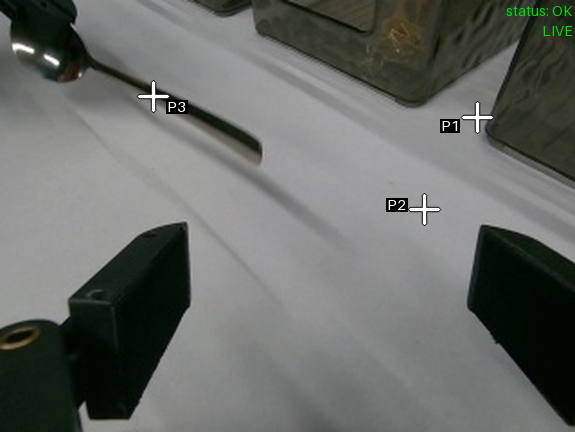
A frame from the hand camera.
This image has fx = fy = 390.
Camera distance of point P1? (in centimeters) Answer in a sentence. Point P1 lies at roughly 21.2 cm from the camera.
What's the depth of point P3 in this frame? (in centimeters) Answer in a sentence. Point P3 is at a depth of 24.8 cm.
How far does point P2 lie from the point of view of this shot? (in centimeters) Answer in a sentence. Relative to the camera, point P2 sits at a depth of 17.3 cm.
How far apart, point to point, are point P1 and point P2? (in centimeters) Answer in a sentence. In the real scene, point P1 and point P2 are separated by 7.7 cm, point to point.
